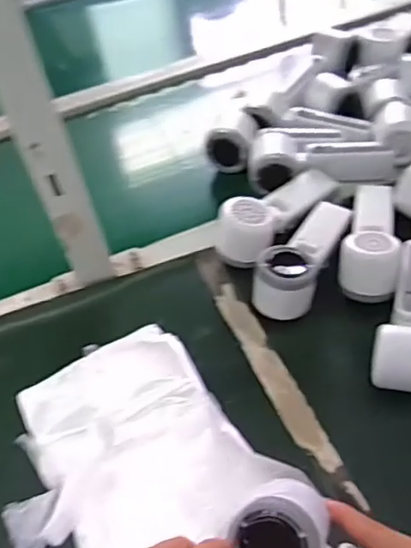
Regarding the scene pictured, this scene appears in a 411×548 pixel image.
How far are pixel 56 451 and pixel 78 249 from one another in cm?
21.9

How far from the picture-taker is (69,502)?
1.475 feet

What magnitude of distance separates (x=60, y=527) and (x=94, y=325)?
23.4cm

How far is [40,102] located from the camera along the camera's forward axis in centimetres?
52.1

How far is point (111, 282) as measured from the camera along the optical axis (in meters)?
0.671

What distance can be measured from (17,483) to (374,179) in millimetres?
517

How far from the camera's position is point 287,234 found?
0.659 meters

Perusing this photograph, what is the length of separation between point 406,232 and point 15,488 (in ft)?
1.511

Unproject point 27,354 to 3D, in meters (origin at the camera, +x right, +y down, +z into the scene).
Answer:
(-0.172, 0.082, 0.610)

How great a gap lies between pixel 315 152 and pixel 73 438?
435mm

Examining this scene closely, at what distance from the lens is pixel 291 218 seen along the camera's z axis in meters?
0.672

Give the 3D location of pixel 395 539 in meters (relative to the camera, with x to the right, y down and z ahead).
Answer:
(0.121, 0.169, 0.362)

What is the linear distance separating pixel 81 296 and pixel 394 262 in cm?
32.1

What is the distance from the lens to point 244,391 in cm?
58.2

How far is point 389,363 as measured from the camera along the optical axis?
52.6 centimetres

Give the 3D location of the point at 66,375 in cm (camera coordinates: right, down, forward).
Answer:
(-11.7, 8.9, 52.5)

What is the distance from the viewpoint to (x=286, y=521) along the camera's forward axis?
35.4cm

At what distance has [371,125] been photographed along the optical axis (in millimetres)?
746
